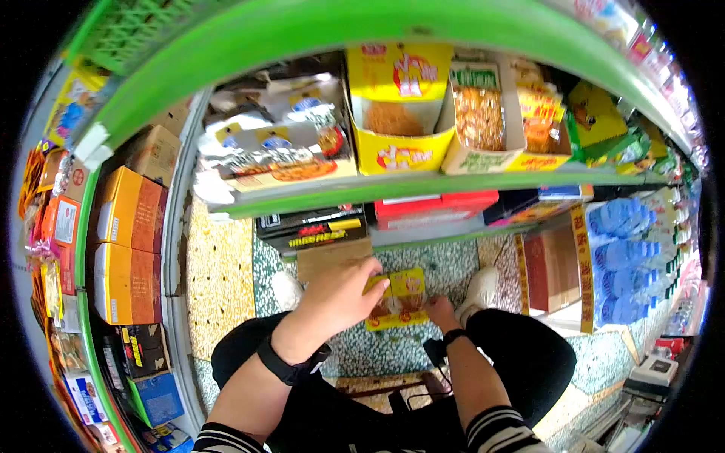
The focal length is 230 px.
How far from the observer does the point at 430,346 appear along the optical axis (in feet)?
1.462

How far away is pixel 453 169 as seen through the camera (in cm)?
28.7

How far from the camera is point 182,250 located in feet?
2.530

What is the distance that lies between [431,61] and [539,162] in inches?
8.91

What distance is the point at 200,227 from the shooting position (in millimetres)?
830

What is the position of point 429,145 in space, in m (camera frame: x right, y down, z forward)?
(0.074, -0.089, 0.235)

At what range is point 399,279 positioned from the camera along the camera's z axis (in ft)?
2.349

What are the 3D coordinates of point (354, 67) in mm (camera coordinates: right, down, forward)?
(-8, -172, 207)

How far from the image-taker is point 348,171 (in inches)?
12.60

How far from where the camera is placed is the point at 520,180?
328 mm

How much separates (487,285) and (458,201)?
14.98 inches

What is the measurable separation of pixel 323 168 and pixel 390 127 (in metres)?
0.100

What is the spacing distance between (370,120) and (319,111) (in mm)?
64

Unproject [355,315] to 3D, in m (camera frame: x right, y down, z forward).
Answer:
(-0.007, 0.106, 0.263)

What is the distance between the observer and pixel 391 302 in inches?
27.76

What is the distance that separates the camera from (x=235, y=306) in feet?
2.493

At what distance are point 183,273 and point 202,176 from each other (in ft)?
2.485

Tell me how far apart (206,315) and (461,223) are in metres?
1.006
